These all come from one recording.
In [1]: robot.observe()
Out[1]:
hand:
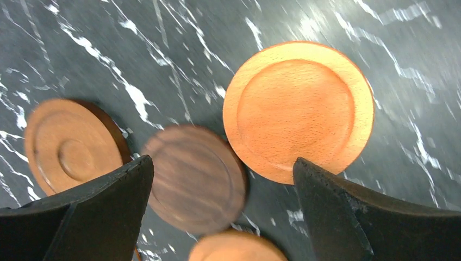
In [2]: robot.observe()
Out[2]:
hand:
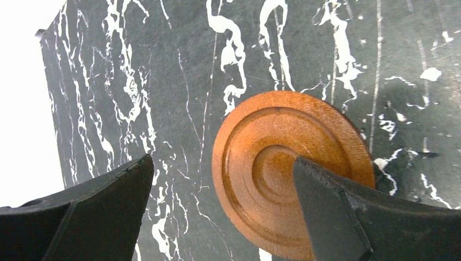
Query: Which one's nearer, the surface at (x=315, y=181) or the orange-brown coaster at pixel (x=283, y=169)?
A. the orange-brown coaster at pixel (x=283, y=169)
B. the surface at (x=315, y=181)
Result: B.
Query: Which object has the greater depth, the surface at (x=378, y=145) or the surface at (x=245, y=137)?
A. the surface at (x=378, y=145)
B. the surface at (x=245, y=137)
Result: B.
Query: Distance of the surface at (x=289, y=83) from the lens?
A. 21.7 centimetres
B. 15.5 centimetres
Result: B.
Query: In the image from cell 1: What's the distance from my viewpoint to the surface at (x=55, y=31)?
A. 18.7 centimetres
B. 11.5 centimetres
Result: A.
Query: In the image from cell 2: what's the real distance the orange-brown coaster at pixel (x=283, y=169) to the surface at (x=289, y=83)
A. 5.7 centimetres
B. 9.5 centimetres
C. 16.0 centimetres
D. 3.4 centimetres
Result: A.
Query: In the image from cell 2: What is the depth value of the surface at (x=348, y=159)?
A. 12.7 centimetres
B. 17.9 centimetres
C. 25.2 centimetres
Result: A.
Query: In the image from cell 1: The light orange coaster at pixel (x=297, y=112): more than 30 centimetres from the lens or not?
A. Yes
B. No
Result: B.
